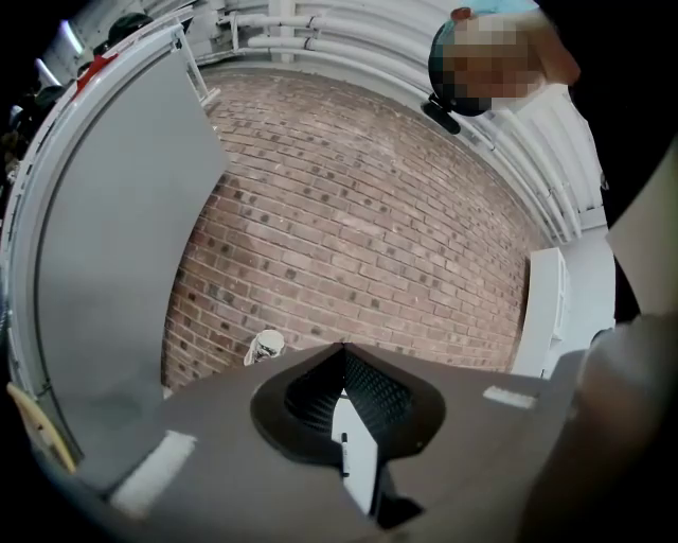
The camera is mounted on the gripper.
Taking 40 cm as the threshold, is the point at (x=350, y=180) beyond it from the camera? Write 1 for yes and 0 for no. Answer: 1
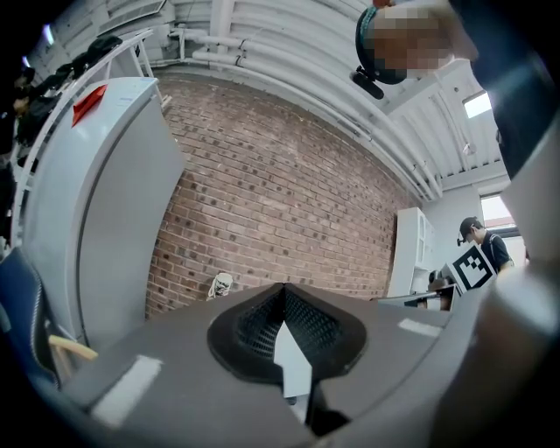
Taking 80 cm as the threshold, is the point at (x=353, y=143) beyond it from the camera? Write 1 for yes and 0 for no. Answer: 1
